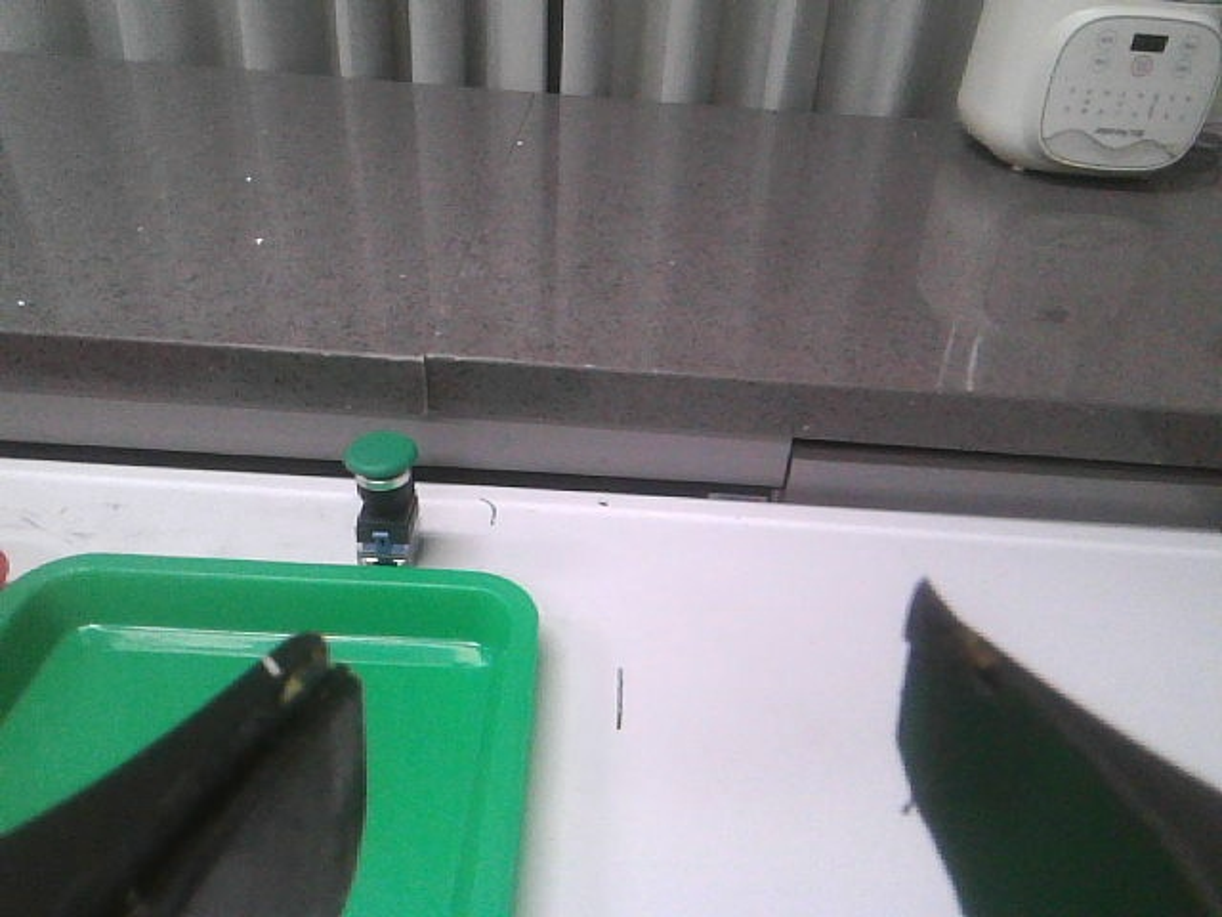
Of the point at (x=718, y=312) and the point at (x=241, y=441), the point at (x=241, y=441) is lower.
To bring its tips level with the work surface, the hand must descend 275 mm.
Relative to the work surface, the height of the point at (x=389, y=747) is 0 mm.
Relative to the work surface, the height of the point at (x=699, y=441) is 43 mm.
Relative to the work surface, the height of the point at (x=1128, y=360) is 93 mm.
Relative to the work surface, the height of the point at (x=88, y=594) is 21 mm.
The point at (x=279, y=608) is 16 mm above the work surface.
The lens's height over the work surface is 365 mm.
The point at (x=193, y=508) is 0 mm above the work surface.
